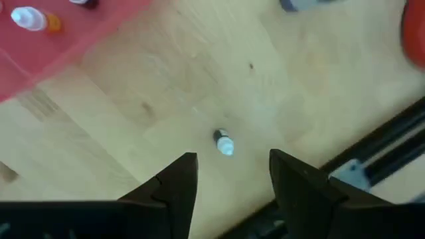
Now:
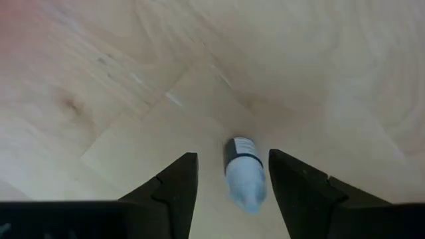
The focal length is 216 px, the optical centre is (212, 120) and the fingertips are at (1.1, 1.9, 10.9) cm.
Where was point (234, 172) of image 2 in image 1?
[221, 143]
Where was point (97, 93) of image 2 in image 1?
[160, 103]
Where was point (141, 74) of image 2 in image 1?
[183, 97]
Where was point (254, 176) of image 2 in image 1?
[229, 144]
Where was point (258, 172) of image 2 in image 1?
[231, 143]
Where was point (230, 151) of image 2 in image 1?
[218, 134]
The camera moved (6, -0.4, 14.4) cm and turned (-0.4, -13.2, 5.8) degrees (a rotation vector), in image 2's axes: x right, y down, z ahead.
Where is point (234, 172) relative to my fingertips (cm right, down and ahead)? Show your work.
Same point in image 1: (221, 143)
Lens distortion: small
Corrected for the turn = (221, 143) rotated by (0.4, 13.2, -5.8) degrees = (274, 139)
Parallax in x = 274 − 234 = 40 px
Pixels from centre = 274 − 212 = 62 px
Depth = (focal length × move right − pixels from centre × move ahead) ÷ parallax = (216 × 6 − 62 × 14.4) ÷ 40 = (1296 − 892.8) ÷ 40 = 403.2 ÷ 40 = 10.1 cm
Right of the camera = (x − centre x) × depth ÷ focal length = (234 − 212) × 10.1 ÷ 216 = 1.0 cm
Down from the camera = (y − centre y) × depth ÷ focal length = (172 − 120) × 10.1 ÷ 216 = 2.4 cm
Offset = (right, down, depth) − fingertips = (1.0, 2.4, 10.1) − (1.1, 1.9, 10.9) = (-0.1, 0.5, -0.8) cm
Between the fingers? yes
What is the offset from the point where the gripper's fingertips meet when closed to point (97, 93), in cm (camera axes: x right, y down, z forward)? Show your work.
Same point in image 1: (160, 103)
Lens distortion: small
Corrected for the turn = (160, 103) rotated by (0.4, 13.2, -5.8) degrees = (209, 105)
Parallax in x = 209 − 97 = 112 px
Pixels from centre = 209 − 212 = -3 px
Depth = (focal length × move right − pixels from centre × move ahead) ÷ parallax = (216 × 6 − (-3) × 14.4) ÷ 112 = (1296 − (-43.2)) ÷ 112 = 1339.2 ÷ 112 = 12.0 cm
Right of the camera = (x − centre x) × depth ÷ focal length = (97 − 212) × 12.0 ÷ 216 = -6.4 cm
Down from the camera = (y − centre y) × depth ÷ focal length = (93 − 120) × 12.0 ÷ 216 = -1.5 cm
Offset = (right, down, depth) − fingertips = (-6.4, -1.5, 12.0) − (1.1, 1.9, 10.9) = (-7.5, -3.4, 1.1) cm
Between the fingers? no
